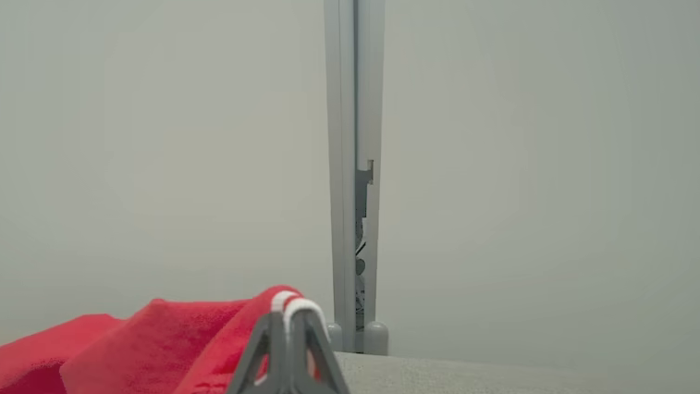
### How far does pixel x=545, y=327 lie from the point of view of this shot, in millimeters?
701 mm

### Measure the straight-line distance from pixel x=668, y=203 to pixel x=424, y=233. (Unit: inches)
11.8 in

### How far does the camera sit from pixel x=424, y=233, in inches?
27.0 in

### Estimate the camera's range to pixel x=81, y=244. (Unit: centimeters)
74.2 cm

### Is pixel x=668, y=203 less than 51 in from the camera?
Yes

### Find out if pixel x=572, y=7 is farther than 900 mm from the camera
No

